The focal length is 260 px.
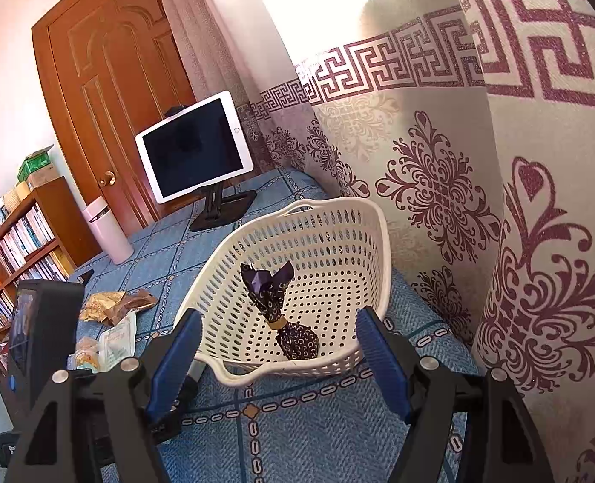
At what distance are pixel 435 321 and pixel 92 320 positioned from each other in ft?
1.664

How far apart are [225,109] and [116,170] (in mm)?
877

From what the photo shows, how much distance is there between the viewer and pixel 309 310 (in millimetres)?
239

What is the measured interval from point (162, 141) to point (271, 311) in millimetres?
456

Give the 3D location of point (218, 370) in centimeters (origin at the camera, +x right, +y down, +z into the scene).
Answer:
(-4.4, 7.3, 13.1)

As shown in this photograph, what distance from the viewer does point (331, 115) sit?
23.2cm

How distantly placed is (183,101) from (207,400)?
1.089 meters

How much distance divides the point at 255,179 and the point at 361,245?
49.0 centimetres

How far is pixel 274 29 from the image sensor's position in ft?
1.113

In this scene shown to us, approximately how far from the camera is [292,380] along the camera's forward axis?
0.185 metres

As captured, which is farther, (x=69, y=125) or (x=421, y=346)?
(x=69, y=125)

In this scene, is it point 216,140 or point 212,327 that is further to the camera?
point 216,140

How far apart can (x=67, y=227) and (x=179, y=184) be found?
34.41 inches

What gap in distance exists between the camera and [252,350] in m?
0.220

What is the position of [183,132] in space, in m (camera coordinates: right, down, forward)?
(-0.222, -0.216, 0.449)

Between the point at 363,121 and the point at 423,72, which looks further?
the point at 363,121

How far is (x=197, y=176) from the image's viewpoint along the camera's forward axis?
19.10 inches

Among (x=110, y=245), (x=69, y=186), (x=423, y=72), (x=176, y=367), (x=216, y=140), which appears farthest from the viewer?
(x=69, y=186)

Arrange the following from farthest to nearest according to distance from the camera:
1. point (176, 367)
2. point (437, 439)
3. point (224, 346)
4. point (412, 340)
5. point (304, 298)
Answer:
point (304, 298), point (224, 346), point (412, 340), point (176, 367), point (437, 439)

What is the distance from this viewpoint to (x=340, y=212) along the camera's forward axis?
9.62 inches

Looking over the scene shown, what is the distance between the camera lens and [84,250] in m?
0.938

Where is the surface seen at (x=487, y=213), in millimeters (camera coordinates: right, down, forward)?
(134, -20, 148)

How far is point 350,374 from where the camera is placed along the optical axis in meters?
0.173
